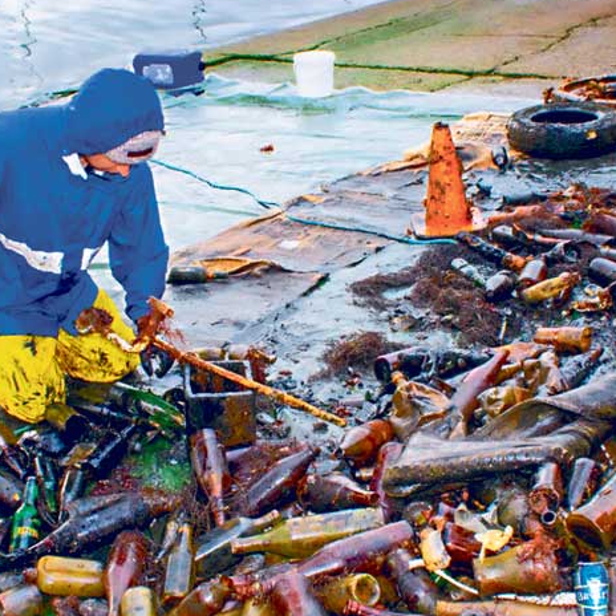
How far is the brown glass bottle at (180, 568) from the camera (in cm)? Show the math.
Opposite edges: (185, 523), (175, 601)
Actual size: about 29.3 cm
Size in pixels = sqrt((185 - 175)^2 + (601 - 523)^2) = 79 px
Focal length: about 860 px
Distance = focal length * actual size / size in pixels = 860 * 29.3 / 79 = 319.0 cm
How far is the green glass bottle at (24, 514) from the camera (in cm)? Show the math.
Opposite edges: (31, 475), (22, 553)
Actual size: about 32.9 cm
Size in pixels = sqrt((31 - 22)^2 + (553 - 475)^2) = 79 px
Distance = focal length * actual size / size in pixels = 860 * 32.9 / 79 = 358.2 cm
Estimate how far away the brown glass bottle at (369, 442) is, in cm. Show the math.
Opposite edges: (385, 419), (346, 461)
Actual size: about 24.8 cm
Size in pixels = sqrt((385 - 346)^2 + (461 - 419)^2) = 57 px
Distance = focal length * actual size / size in pixels = 860 * 24.8 / 57 = 374.2 cm
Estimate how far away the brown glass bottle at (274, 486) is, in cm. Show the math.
Opposite edges: (237, 516), (318, 449)
Actual size: about 43.9 cm
Size in pixels = sqrt((318 - 237)^2 + (516 - 449)^2) = 105 px
Distance = focal length * actual size / size in pixels = 860 * 43.9 / 105 = 359.6 cm
